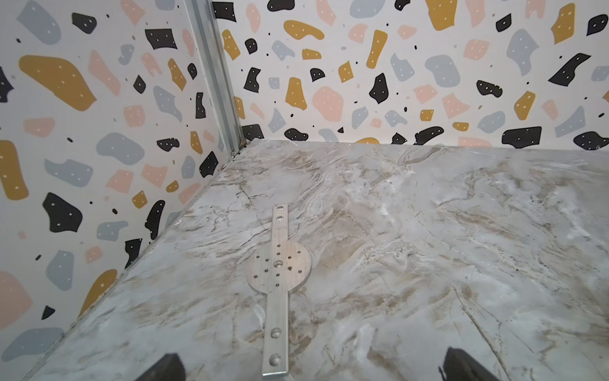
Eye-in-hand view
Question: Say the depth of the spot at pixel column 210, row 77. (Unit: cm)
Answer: It's about 47.9 centimeters away.

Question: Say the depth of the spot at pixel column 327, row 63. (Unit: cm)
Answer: It's about 45.7 centimeters away.

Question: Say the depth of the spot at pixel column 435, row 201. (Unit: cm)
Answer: It's about 32.8 centimeters away.

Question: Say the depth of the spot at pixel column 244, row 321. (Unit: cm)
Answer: It's about 22.0 centimeters away.

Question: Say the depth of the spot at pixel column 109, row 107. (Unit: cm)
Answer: It's about 32.5 centimeters away.

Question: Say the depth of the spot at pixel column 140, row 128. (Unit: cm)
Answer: It's about 36.3 centimeters away.

